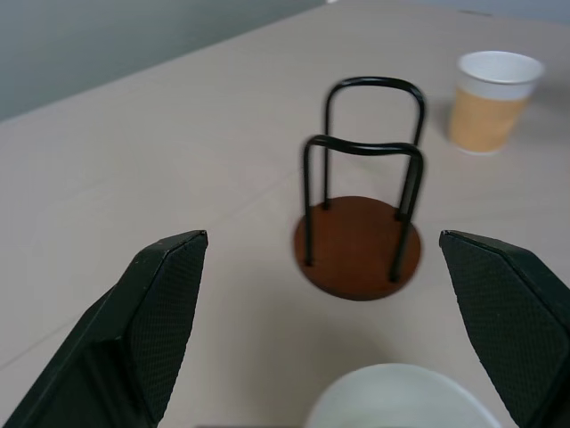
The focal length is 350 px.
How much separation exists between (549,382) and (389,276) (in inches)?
7.78

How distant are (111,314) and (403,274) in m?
0.231

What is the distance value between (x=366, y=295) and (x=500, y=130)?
9.03 inches

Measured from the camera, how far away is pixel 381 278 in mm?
258

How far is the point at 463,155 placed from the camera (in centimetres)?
36.4

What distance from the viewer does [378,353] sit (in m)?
0.221

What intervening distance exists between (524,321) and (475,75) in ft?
1.037

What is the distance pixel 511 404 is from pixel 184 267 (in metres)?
0.077

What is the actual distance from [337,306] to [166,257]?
0.195 metres

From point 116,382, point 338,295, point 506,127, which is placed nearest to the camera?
point 116,382

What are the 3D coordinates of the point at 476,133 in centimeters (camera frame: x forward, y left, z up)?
(35.2, -19.4, 8.3)

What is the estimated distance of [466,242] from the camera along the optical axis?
92 millimetres

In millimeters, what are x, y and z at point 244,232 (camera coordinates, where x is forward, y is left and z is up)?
(314, 36, -15)

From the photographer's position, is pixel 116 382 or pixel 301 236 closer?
pixel 116 382

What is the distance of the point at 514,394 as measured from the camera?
0.233ft

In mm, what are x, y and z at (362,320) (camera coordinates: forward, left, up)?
(242, -53, -73)

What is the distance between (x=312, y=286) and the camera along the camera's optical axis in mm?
266

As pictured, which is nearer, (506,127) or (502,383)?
(502,383)

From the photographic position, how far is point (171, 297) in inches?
2.96

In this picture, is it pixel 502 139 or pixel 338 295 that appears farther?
pixel 502 139

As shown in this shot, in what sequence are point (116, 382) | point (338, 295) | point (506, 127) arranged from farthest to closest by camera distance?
point (506, 127)
point (338, 295)
point (116, 382)

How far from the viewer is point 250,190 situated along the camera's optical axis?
355mm

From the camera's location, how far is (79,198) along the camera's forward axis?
14.80 inches
